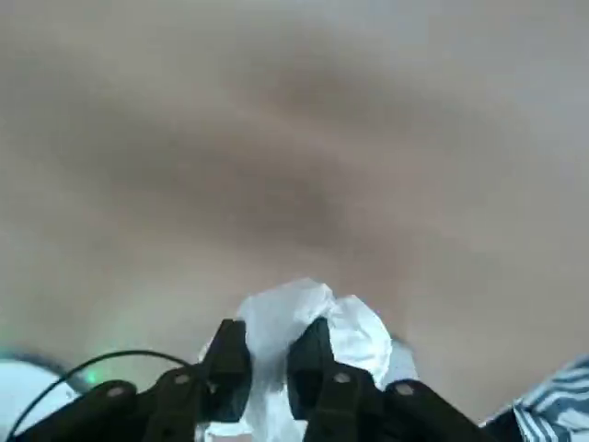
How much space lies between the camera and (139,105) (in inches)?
12.08

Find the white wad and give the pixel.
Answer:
(308,322)

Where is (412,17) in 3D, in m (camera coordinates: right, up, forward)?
(0.085, 0.153, 0.261)

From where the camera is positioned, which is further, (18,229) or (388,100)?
(18,229)

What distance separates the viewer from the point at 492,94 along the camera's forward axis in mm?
287

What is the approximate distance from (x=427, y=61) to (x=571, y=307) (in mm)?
335

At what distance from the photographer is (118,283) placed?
42.3 centimetres

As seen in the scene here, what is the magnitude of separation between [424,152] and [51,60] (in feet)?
1.064

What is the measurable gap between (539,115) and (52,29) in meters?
0.400

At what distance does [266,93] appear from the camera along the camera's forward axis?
296mm

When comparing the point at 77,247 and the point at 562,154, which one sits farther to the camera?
the point at 77,247

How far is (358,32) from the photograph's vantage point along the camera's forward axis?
0.269m

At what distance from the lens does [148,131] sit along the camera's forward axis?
31.9 centimetres

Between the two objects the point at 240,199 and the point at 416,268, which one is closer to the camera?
the point at 240,199

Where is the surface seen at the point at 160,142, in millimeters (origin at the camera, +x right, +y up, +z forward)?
(-125, 75, 324)

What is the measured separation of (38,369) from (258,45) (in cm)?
52.9

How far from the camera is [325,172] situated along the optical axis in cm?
33.2

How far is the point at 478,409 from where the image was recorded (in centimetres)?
52.6
